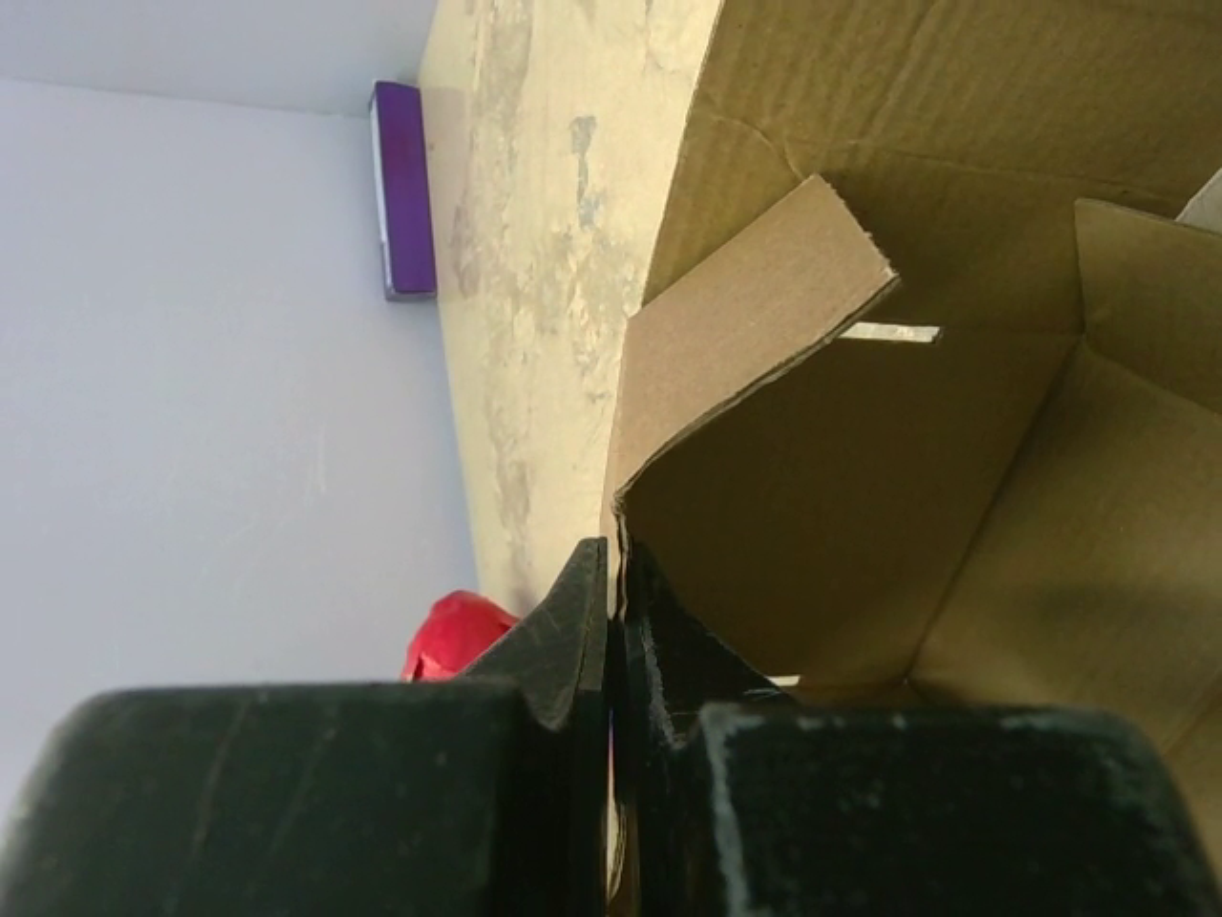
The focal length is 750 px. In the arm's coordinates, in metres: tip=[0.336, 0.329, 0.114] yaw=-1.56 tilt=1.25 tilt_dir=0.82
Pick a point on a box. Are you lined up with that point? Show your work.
Box: pixel (951, 501)
Spot straight below the gripper: (889, 525)
Offset right in the picture ≈ 0.003 m
Offset up in the picture ≈ 0.005 m
Picture right, in the arm's axes = (cos(yaw), sin(yaw)) = (cos(-1.56), sin(-1.56)) = (0.011, -1.000)
Picture up, in the arm's axes = (-sin(yaw), cos(yaw)) = (1.000, 0.011)
Move = offset right × picture right + offset up × picture up = 0.003 × (0.011, -1.000) + 0.005 × (1.000, 0.011) = (0.005, -0.003) m
New position = tip + move = (0.336, 0.329) + (0.005, -0.003) = (0.341, 0.326) m
Length of the move = √(0.005² + (-0.003)²) = 0.006 m
Lined up (within 0.02 m)? 0.006 < 0.02, so yes
